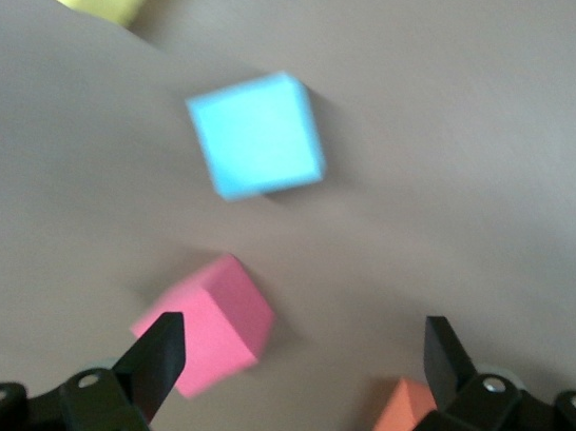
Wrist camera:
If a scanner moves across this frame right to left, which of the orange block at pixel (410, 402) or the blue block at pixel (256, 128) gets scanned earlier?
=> The orange block.
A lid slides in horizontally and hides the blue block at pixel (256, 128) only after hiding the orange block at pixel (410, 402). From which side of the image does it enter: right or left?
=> Right.
